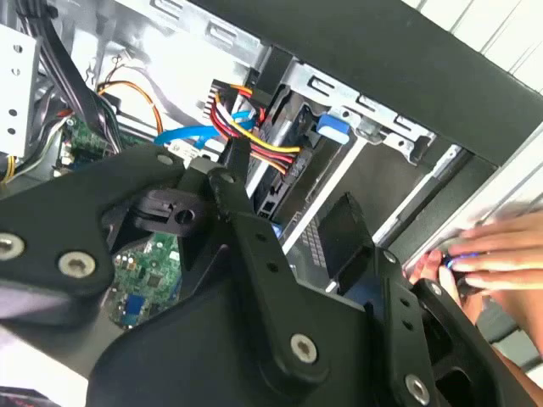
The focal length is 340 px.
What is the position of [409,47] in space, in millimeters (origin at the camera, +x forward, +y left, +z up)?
(136, -57, 63)

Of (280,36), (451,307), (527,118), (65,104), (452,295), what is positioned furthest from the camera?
(452,295)

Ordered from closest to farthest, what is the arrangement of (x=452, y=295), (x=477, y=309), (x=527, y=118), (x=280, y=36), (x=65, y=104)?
(x=280, y=36)
(x=527, y=118)
(x=65, y=104)
(x=452, y=295)
(x=477, y=309)

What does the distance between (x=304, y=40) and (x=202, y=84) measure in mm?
195

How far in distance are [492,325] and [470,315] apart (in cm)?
204.1

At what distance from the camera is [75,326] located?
6.2 cm

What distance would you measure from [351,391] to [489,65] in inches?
5.68

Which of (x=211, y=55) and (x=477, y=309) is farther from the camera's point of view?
(x=477, y=309)

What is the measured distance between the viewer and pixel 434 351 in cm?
9.6

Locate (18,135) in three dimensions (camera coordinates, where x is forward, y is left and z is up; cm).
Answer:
(15.9, 12.0, 3.2)

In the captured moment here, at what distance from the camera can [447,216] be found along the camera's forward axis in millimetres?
188

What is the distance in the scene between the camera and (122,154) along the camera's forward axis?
9.7 cm

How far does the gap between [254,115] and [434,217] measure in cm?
13.2

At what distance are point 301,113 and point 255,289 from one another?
0.127m

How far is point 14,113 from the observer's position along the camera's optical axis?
15.3cm

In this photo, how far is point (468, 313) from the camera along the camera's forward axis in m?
0.453

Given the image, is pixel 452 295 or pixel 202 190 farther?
pixel 452 295

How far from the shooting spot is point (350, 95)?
0.150 meters

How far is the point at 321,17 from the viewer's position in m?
0.129

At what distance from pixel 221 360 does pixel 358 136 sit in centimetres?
14.2

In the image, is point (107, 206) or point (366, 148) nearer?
point (107, 206)

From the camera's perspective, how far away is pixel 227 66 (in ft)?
0.983

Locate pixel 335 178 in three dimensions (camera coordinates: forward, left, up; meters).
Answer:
(0.192, -0.037, 0.013)
